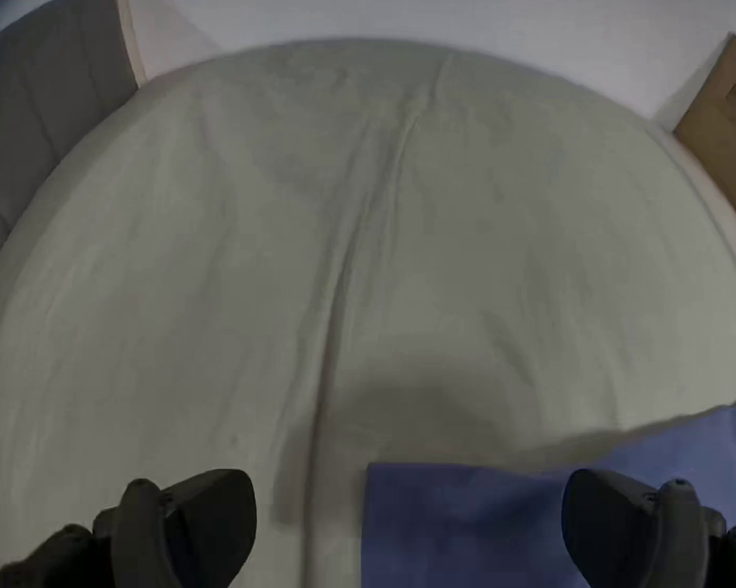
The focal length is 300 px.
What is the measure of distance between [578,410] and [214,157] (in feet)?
1.033

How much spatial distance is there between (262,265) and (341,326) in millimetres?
59

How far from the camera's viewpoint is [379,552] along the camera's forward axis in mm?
85

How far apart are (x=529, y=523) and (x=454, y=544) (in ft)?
0.112

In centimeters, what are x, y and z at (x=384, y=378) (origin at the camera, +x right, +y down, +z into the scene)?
(0.7, 3.6, 12.4)

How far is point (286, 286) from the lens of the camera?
0.495ft

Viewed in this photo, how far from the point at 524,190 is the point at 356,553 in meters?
0.246

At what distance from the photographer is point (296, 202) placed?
0.186 m

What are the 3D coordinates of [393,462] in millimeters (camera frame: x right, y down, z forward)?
(9, 66, 105)

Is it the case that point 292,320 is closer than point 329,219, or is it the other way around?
point 292,320

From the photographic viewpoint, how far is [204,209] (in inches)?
7.41

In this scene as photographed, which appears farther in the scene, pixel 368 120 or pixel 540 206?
pixel 368 120

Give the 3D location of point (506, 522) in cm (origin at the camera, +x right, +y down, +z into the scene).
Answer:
(5.4, 9.2, 8.8)

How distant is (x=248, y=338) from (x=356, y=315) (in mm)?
53

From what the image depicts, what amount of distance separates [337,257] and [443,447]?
107mm

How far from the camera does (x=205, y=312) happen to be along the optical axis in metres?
0.144

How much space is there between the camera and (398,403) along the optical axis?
118mm

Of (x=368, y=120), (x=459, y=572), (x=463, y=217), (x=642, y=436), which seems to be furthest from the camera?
(x=368, y=120)

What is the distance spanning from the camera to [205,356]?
0.430 feet

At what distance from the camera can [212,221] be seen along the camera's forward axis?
181 millimetres

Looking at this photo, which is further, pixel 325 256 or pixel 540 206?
pixel 540 206

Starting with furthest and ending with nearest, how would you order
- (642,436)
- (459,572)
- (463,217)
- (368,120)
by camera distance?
1. (368,120)
2. (463,217)
3. (642,436)
4. (459,572)

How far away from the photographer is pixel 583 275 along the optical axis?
157mm
